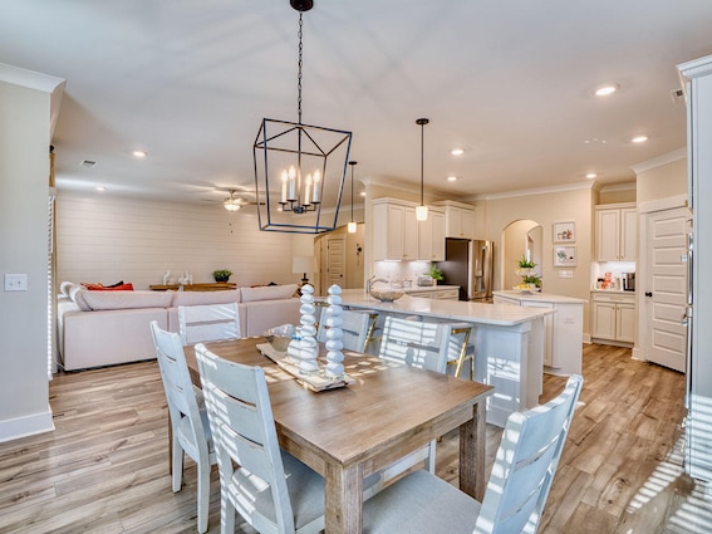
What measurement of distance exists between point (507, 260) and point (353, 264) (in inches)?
147

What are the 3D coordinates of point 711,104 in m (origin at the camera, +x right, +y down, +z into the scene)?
(2.05, -0.94, 2.23)

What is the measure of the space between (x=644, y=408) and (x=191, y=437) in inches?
150

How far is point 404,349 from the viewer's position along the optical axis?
7.39ft

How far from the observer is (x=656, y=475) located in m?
2.35

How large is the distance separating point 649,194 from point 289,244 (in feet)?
25.3

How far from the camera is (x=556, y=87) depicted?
9.62 ft

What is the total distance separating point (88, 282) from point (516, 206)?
8.38m

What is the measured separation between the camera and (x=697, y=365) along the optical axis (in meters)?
2.27

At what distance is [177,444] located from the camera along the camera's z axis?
201 cm

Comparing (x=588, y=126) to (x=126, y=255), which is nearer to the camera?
(x=588, y=126)

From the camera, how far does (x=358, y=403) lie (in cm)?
141

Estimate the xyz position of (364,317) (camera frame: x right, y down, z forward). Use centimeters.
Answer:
(5, 33, 244)

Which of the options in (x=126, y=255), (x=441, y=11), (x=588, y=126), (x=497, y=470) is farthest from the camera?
(x=126, y=255)

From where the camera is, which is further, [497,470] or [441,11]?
[441,11]

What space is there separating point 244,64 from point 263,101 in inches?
23.4

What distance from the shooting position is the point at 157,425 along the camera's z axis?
114 inches

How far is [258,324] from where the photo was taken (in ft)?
17.5

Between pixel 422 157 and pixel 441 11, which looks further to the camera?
pixel 422 157

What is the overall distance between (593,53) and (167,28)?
2657 millimetres

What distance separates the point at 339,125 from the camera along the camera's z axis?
3.74 m

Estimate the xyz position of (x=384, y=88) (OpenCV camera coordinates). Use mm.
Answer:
(222, -1400, 2939)

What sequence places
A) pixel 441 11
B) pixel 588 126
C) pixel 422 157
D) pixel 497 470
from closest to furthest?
1. pixel 497 470
2. pixel 441 11
3. pixel 588 126
4. pixel 422 157
